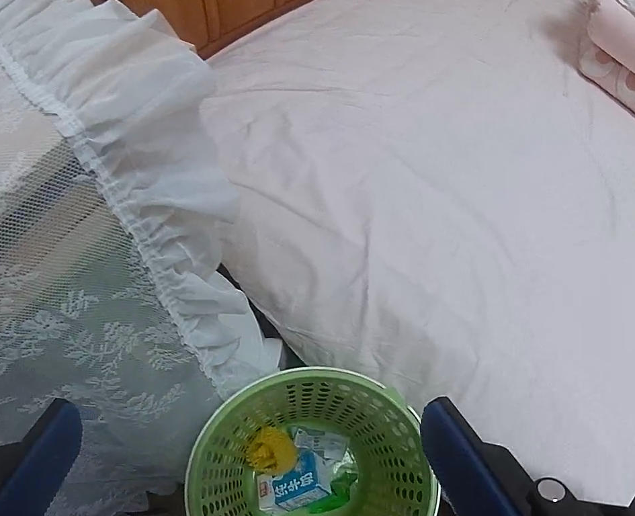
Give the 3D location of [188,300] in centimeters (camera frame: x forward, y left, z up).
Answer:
(32.6, 10.5, -3.5)

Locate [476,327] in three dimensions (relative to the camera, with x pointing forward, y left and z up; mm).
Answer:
(475, -195, -81)

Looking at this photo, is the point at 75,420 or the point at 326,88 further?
the point at 326,88

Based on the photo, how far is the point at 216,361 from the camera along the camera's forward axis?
1.337 feet

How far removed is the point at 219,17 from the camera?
670 mm

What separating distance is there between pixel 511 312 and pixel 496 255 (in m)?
0.080

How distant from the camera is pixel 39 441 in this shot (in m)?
0.074

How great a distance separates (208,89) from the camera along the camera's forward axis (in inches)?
8.94

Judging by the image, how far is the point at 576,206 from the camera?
580mm

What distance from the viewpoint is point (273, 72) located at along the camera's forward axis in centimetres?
68.1

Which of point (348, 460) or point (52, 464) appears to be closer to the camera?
point (52, 464)

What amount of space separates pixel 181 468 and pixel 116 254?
36.5 cm

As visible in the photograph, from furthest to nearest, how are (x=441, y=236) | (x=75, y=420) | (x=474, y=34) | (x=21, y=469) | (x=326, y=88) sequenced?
(x=474, y=34) > (x=326, y=88) > (x=441, y=236) > (x=75, y=420) > (x=21, y=469)

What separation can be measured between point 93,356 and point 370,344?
313mm

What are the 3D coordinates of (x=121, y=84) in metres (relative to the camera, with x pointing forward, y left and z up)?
(0.210, 0.111, 0.105)

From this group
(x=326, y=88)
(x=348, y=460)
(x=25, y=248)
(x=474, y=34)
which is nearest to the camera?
(x=25, y=248)

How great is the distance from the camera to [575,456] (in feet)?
1.301

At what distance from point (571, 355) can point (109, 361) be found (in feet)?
1.752

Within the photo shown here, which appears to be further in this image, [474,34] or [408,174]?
[474,34]

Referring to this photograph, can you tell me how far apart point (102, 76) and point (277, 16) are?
2.314 feet

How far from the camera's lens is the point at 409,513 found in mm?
400

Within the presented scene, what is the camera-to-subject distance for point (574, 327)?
18.86 inches

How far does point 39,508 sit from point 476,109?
30.14 inches
